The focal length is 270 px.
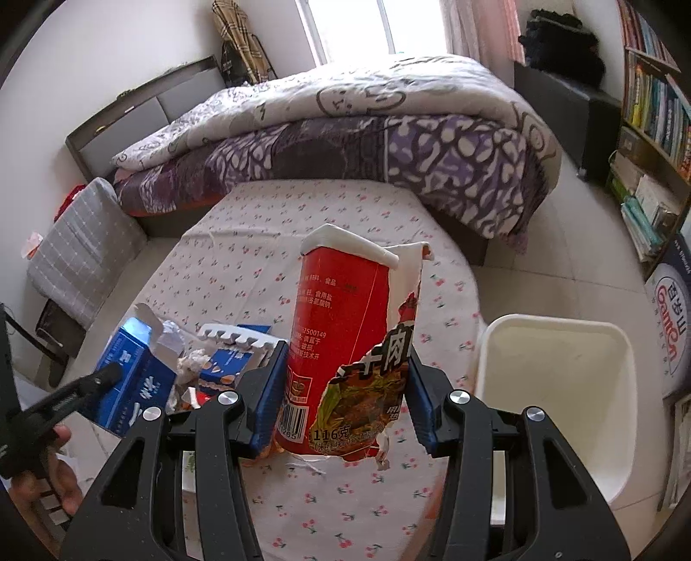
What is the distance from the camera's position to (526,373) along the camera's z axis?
0.302m

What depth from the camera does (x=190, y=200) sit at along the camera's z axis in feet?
2.467

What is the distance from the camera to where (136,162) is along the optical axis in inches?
38.00

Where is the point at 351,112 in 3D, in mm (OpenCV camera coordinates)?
(13, -372, 498)

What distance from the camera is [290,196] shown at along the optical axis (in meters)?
0.505

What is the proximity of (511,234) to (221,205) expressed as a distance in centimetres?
63.1

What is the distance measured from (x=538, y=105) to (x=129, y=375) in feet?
6.574

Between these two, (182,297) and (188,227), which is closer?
(182,297)

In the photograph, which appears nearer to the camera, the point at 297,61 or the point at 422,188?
the point at 422,188

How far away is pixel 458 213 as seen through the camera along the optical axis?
458 millimetres

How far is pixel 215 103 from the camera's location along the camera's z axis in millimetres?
1362

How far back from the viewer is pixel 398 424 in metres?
0.222

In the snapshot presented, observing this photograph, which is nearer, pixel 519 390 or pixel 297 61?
pixel 519 390

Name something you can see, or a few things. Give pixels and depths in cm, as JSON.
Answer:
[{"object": "purple quilt", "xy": [389, 143], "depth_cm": 44.8}, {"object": "round table", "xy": [346, 216], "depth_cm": 42.2}, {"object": "torn red noodle cup", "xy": [350, 345], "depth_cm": 9.1}, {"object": "blue box", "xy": [137, 377], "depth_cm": 18.7}, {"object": "white bin", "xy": [557, 389], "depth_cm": 30.7}]

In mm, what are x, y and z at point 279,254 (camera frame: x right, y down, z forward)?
(-103, -43, 401)

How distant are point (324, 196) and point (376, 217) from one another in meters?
0.123

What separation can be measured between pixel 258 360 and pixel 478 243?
1.761 feet

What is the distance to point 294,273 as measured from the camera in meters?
0.372
